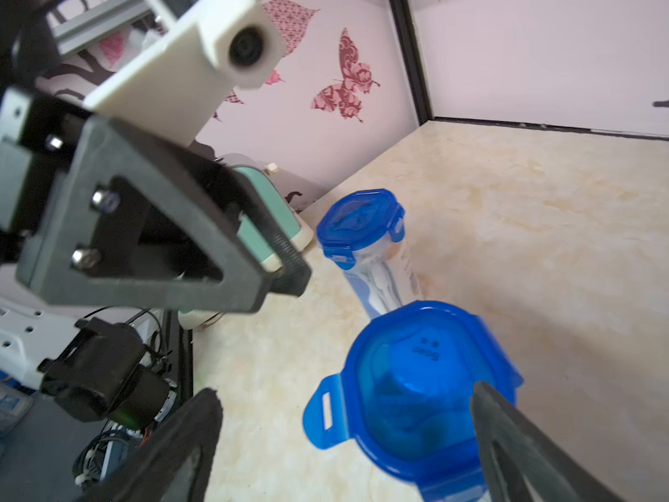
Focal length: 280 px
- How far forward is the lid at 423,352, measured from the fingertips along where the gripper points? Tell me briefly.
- 50 millimetres more.
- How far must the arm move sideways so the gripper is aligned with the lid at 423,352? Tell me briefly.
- Close to 42 millimetres to the right.
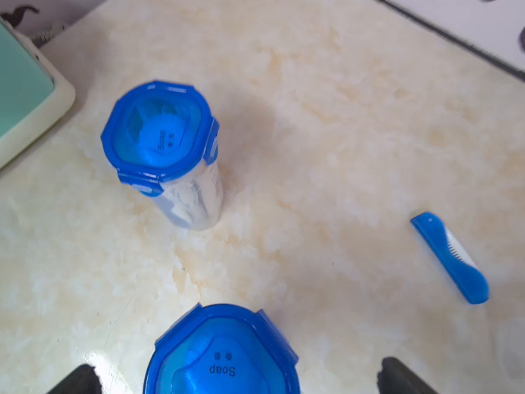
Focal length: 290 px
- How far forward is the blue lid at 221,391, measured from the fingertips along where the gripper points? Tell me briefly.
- 38 millimetres more.
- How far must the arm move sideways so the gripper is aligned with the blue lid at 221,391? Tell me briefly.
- Close to 10 millimetres to the left.
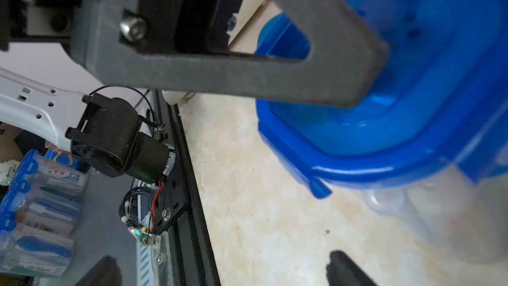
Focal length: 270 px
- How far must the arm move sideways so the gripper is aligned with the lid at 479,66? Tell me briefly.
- Close to 63 millimetres to the right.
